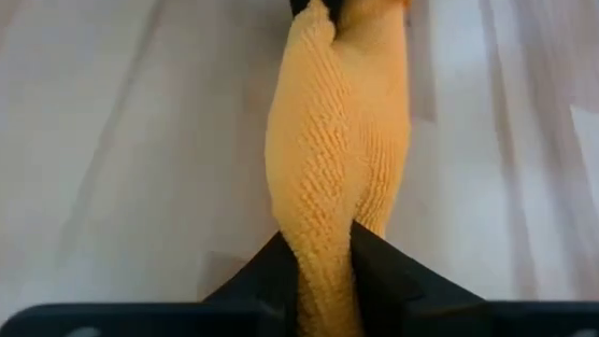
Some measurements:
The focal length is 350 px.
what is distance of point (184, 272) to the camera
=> It's about 11.4 centimeters away.
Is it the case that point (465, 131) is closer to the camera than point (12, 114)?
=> No
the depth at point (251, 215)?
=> The depth is 12.8 centimeters.
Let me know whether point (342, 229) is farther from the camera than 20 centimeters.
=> No
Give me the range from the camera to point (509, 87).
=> Approximately 20.2 centimeters.
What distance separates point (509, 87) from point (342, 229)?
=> Straight line: 16.7 centimeters.
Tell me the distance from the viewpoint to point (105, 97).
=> Roughly 12.9 centimeters.
